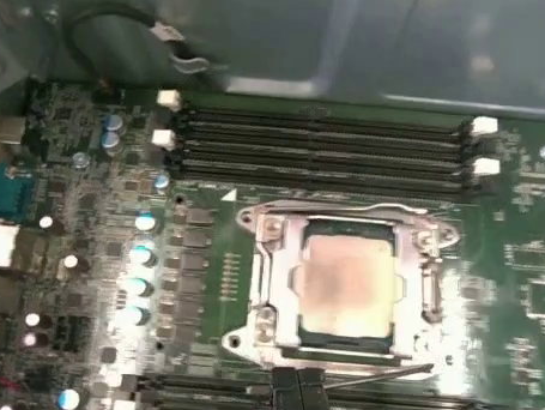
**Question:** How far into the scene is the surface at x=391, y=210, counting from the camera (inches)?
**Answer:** 8.8

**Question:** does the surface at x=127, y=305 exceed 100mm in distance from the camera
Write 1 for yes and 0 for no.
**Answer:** 1

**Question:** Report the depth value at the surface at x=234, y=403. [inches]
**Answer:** 7.8

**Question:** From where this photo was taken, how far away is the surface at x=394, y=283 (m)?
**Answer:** 0.209

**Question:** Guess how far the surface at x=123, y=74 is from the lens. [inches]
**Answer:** 9.1

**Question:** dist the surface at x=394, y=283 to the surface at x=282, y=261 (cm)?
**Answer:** 5.0

